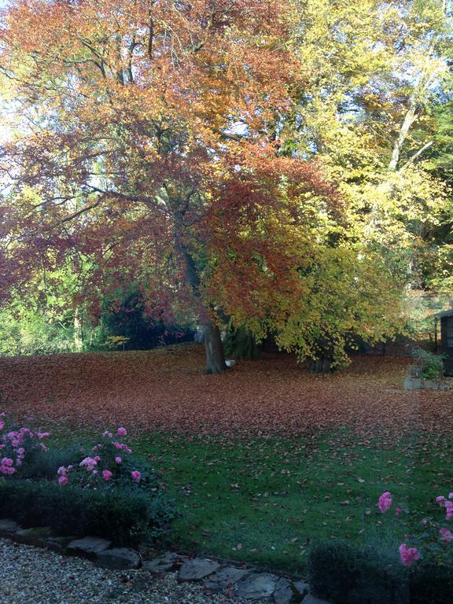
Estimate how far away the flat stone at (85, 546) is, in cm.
446.1
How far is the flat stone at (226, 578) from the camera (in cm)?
398.8
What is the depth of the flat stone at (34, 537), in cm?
476.2
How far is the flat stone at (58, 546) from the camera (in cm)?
459.8
